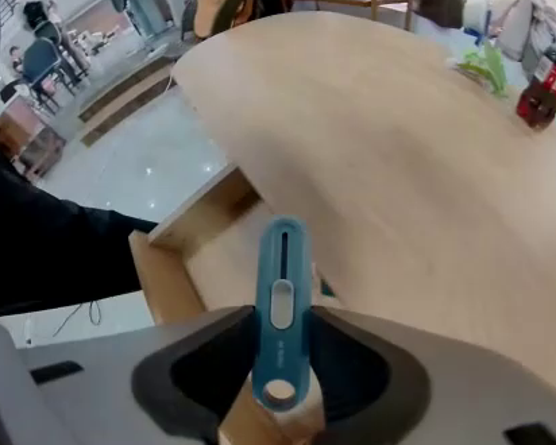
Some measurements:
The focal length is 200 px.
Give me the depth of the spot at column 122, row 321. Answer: The depth is 96.3cm.
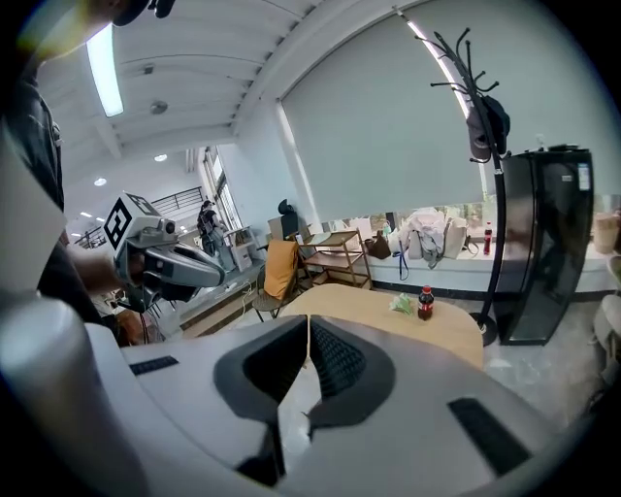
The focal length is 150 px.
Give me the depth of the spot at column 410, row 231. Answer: The depth is 105.1cm.
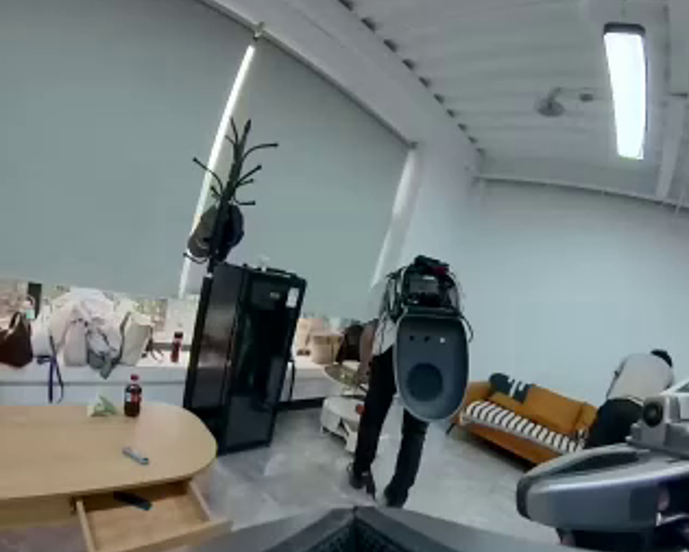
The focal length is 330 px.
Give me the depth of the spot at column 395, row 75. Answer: The depth is 239.1cm.
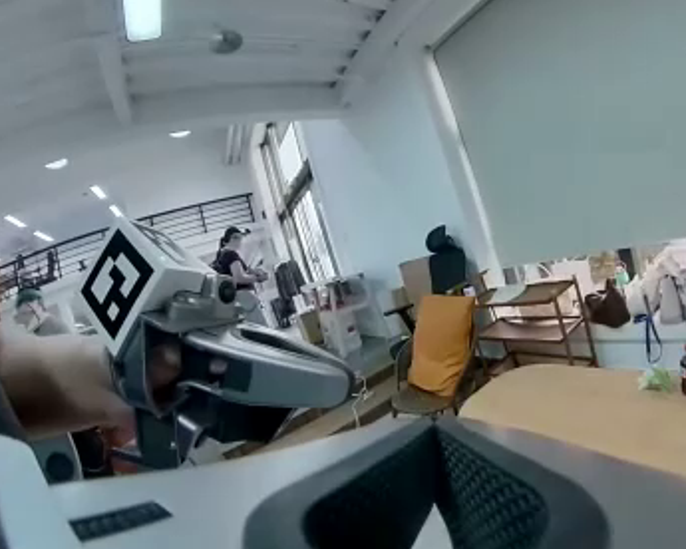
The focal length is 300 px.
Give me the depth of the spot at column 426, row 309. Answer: The depth is 155.0cm.
